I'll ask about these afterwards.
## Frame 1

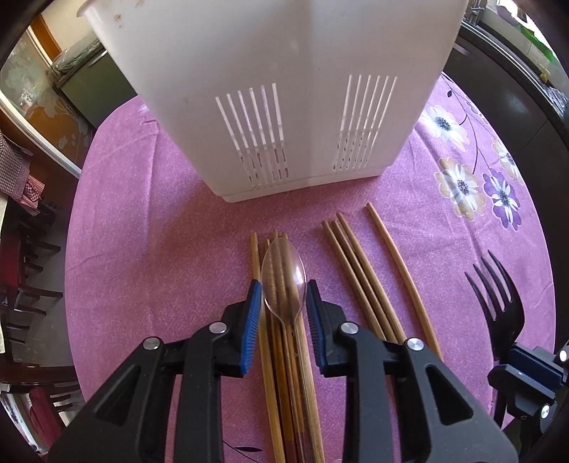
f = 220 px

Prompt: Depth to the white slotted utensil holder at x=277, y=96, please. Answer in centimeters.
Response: approximately 7.5 centimetres

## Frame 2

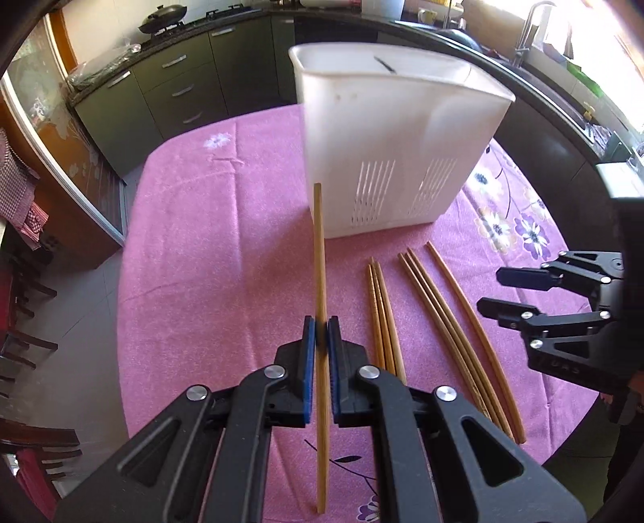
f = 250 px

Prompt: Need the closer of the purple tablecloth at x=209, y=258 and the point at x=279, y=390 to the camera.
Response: the point at x=279, y=390

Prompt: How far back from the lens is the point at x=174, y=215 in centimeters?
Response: approximately 24.9 centimetres

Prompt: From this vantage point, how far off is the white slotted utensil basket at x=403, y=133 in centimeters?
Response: approximately 12.5 centimetres

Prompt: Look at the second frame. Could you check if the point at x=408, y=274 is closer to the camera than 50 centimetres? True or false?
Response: true

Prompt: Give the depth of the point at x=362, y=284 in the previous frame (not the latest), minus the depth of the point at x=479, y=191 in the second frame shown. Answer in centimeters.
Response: -13.0 centimetres

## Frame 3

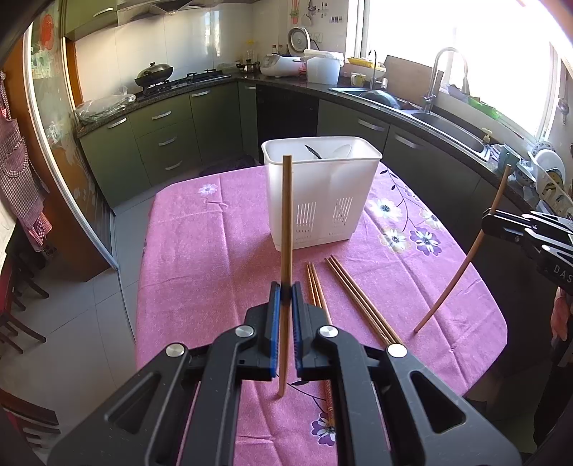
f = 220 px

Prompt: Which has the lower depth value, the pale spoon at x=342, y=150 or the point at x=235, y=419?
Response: the point at x=235, y=419

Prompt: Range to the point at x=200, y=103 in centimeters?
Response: approximately 135.0 centimetres

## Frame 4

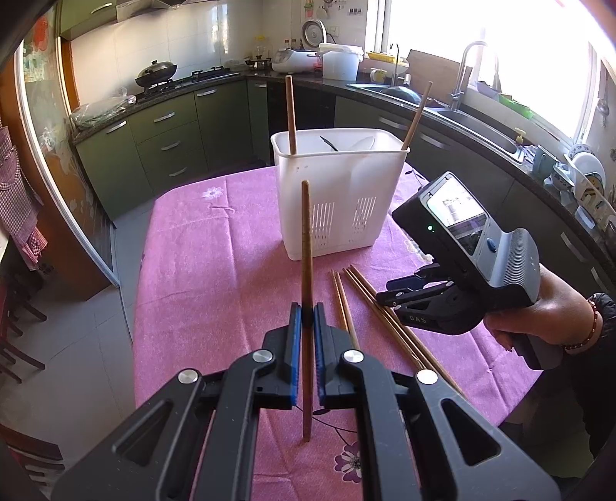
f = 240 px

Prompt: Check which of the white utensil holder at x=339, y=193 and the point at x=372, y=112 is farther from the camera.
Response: the point at x=372, y=112

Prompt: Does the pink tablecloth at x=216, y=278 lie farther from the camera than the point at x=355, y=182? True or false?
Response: true

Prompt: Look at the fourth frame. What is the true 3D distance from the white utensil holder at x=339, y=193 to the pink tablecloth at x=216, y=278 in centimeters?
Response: approximately 19.1 centimetres

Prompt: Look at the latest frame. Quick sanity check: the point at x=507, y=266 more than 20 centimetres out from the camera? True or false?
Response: false

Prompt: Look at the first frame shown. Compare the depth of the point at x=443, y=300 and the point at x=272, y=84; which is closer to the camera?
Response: the point at x=272, y=84

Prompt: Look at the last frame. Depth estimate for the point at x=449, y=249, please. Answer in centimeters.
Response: approximately 13.8 centimetres

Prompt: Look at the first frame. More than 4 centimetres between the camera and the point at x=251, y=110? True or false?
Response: true

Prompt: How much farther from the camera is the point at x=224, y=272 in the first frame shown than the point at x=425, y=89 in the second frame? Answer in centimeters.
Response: 5.0 centimetres

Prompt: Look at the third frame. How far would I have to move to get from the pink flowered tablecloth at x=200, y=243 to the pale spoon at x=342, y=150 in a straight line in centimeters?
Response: approximately 26.6 centimetres

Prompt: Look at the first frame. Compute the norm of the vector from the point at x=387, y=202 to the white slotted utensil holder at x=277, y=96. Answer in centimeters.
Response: approximately 11.6 centimetres

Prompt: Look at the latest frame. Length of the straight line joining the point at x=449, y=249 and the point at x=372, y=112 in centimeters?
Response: approximately 88.1 centimetres

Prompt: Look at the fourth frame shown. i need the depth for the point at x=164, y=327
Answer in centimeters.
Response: approximately 24.7 centimetres

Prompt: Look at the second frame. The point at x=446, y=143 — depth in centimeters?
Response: approximately 13.5 centimetres

